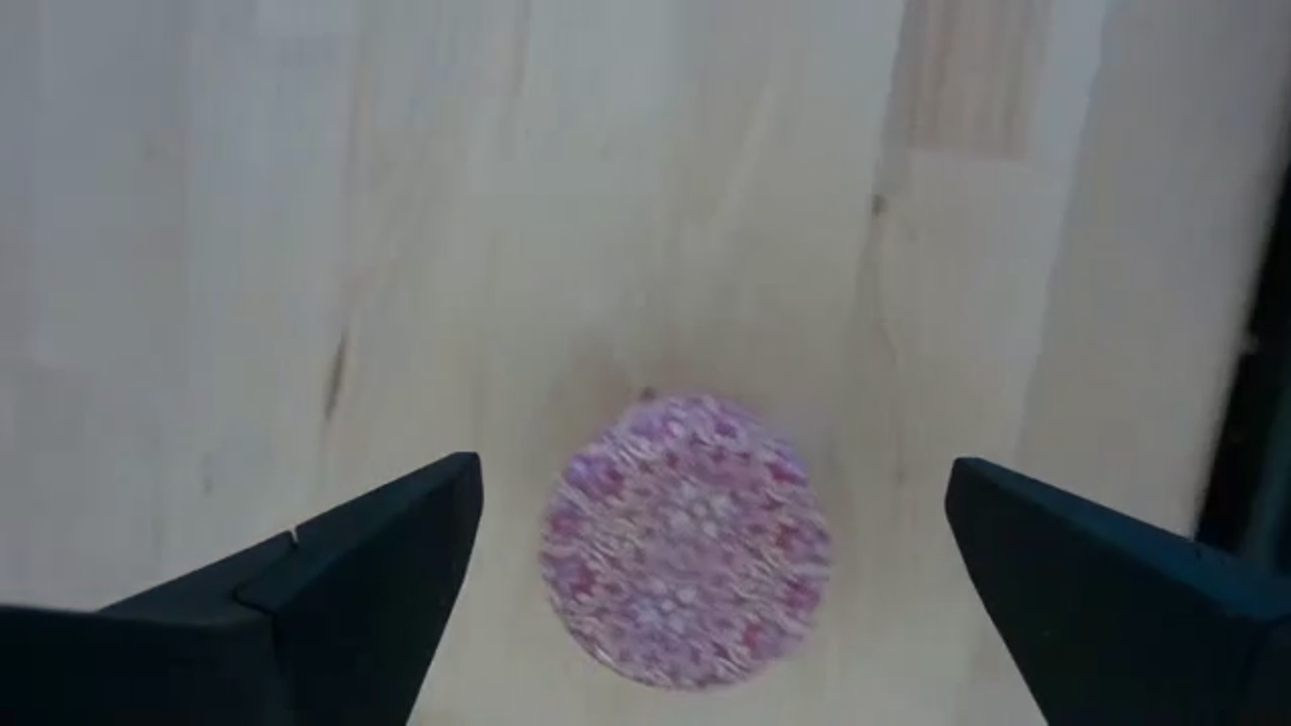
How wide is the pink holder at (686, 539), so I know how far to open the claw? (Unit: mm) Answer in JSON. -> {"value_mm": 61}
